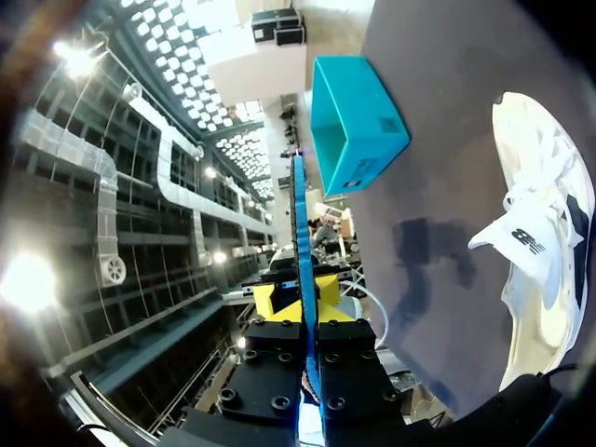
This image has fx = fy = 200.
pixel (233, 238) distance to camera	7.90 metres
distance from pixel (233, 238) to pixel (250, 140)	4.24 metres
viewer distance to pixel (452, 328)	0.28 metres
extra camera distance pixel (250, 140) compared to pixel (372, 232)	6.61 metres
